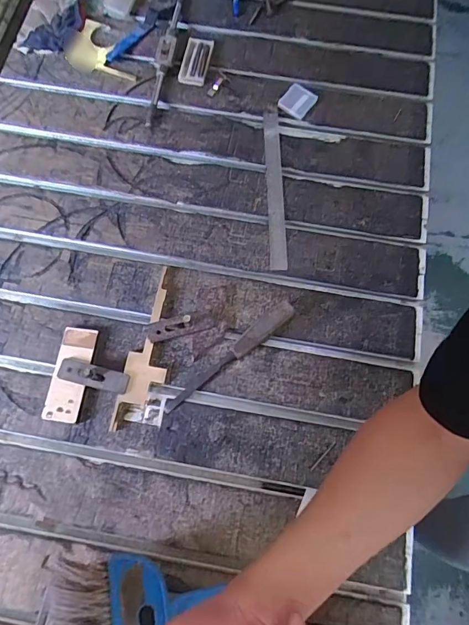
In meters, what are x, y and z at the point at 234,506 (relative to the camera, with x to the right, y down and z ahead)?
(0.000, 0.257, 0.546)

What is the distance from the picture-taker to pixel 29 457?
0.566 m

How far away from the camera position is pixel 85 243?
661 millimetres

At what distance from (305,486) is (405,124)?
2.108 feet

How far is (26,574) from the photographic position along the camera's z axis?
518mm

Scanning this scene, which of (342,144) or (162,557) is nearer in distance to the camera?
(162,557)

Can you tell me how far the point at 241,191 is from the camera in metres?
0.696

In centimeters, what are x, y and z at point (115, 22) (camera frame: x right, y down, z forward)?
(-22.9, -56.1, 79.8)

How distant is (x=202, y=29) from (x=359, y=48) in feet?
1.029

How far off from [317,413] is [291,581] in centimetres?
25.5

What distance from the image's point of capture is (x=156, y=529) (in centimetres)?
53.4

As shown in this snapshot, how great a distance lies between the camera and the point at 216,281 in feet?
2.104

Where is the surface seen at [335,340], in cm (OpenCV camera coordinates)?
(15.2, 4.2, 61.8)

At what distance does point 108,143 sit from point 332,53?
46.7 cm

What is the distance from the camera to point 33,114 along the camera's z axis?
0.737m

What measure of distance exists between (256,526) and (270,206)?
1.575ft

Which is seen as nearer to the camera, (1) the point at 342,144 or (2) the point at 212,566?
(2) the point at 212,566

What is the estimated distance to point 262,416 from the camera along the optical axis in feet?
1.918

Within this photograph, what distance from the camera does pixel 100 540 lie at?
0.541 meters

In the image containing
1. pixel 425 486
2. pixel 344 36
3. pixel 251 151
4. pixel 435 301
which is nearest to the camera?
pixel 425 486

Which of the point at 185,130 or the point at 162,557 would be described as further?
the point at 185,130

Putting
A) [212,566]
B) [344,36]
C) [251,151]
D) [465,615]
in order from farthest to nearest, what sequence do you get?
[465,615] → [344,36] → [251,151] → [212,566]

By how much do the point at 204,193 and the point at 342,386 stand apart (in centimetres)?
37.9
